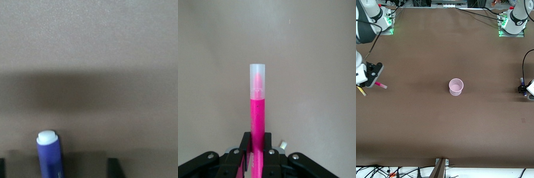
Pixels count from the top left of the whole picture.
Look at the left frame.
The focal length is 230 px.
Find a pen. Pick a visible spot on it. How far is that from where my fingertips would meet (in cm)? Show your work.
Where the fingertips would meet: pixel (55, 168), depth ≈ 16.4 cm
Pen: pixel (54, 173), depth ≈ 15.7 cm
Ahead = object depth - fingertip depth = 15.7 - 16.4 = -0.7 cm
Right of the fingertips ≈ 0.0 cm
Down from the fingertips ≈ 0.1 cm
Distance = √(ahead² + right² + down²) = √((-0.7)² + 0.0² + 0.1²) = 0.7 cm
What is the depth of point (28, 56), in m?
0.155
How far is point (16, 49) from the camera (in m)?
0.155
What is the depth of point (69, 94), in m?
0.159
